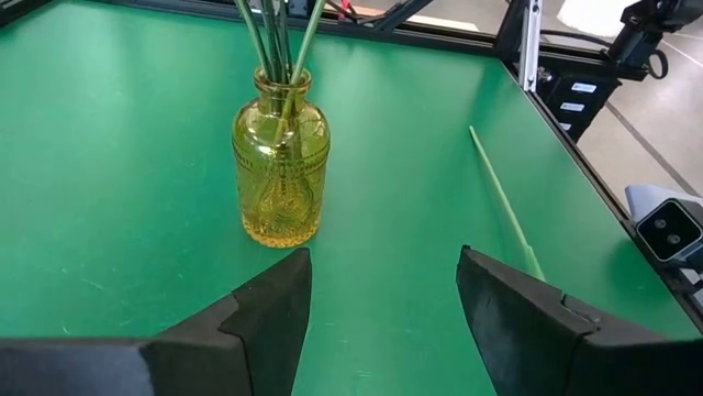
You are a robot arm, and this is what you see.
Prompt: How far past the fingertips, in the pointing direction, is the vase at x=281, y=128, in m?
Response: 0.119 m

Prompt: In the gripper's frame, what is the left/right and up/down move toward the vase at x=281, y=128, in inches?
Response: left: 2.1 in / up: 0.9 in

